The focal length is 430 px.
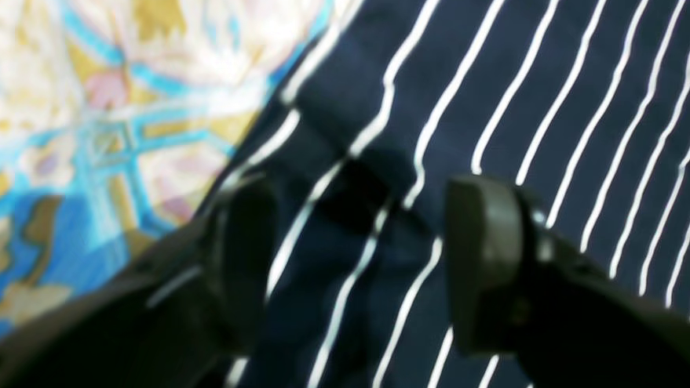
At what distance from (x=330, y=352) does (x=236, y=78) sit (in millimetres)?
99

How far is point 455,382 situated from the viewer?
0.169m

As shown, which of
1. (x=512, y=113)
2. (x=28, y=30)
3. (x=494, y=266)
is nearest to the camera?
(x=494, y=266)

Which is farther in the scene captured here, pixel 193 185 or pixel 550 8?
pixel 550 8

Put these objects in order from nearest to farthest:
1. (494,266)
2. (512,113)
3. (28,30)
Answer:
1. (494,266)
2. (28,30)
3. (512,113)

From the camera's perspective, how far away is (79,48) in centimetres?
13.2

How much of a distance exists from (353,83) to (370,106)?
0.035 feet

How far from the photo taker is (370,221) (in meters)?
0.158

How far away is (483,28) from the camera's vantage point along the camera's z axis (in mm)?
194

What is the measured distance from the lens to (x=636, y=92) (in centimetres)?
23.4

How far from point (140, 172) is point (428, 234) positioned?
0.102 metres

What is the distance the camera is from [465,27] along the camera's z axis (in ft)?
0.625

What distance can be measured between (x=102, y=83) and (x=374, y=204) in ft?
0.306

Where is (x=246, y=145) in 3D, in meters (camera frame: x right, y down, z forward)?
(-0.032, -0.016, 0.146)

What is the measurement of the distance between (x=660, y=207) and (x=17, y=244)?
0.961 ft

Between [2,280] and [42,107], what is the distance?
48mm

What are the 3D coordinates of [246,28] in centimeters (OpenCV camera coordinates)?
(-3.3, -5.5, 15.2)

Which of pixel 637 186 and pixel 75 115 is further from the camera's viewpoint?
pixel 637 186

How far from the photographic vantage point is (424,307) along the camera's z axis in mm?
164

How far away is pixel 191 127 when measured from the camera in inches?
5.56

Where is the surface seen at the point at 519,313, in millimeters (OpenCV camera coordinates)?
(35, 24, 83)

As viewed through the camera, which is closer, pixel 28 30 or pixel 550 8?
pixel 28 30

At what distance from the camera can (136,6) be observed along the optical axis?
0.457 feet
